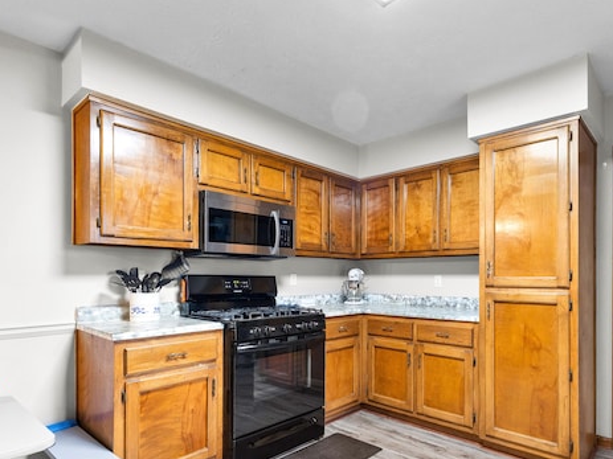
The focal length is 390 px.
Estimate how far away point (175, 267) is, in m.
2.74
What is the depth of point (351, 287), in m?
4.27
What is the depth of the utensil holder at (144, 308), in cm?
246.3
